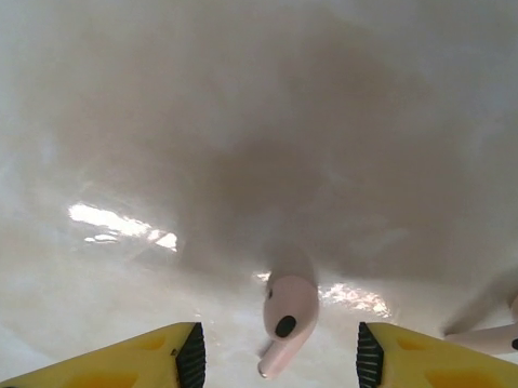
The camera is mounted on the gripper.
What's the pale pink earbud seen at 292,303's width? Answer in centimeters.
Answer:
1.2
